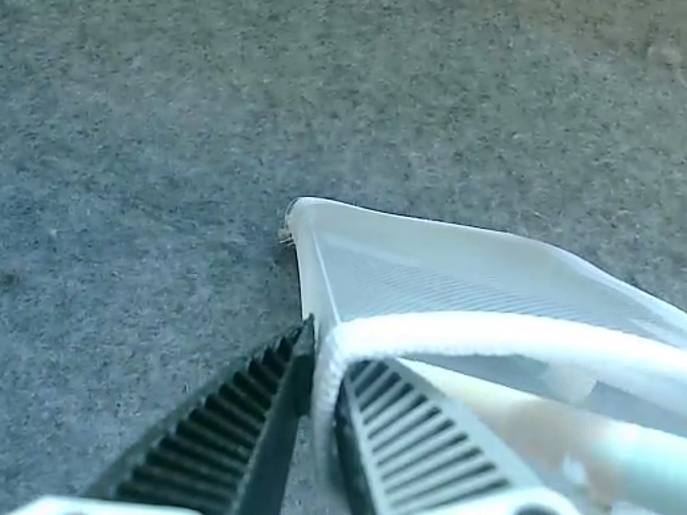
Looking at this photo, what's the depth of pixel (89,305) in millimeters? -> Estimated at 286mm.
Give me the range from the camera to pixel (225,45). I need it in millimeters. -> Looks like 352mm.
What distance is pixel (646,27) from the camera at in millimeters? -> The camera is 394mm from pixel (646,27).
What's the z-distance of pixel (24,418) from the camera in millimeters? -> It's about 264mm away.
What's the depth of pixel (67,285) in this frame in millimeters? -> 288mm, roughly.
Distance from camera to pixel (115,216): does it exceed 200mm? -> yes
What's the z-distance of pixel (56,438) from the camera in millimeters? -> Maybe 262mm.
